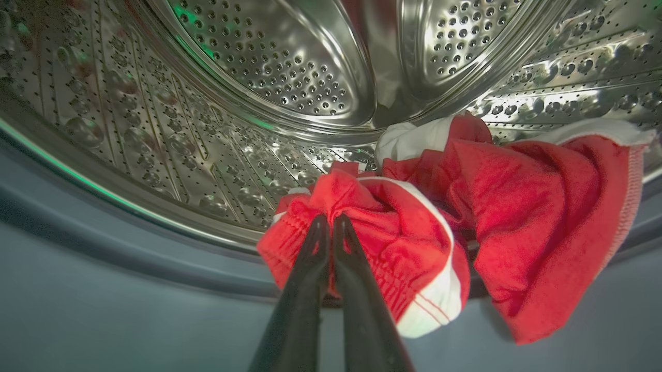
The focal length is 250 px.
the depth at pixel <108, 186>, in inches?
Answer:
Roughly 5.5 inches.
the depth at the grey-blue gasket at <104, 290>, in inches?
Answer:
Roughly 4.5 inches.
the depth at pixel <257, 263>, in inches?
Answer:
Roughly 7.0 inches.
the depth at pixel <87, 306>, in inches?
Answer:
Roughly 4.2 inches.
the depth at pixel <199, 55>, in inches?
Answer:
Roughly 11.5 inches.
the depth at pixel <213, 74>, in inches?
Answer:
Roughly 12.2 inches.
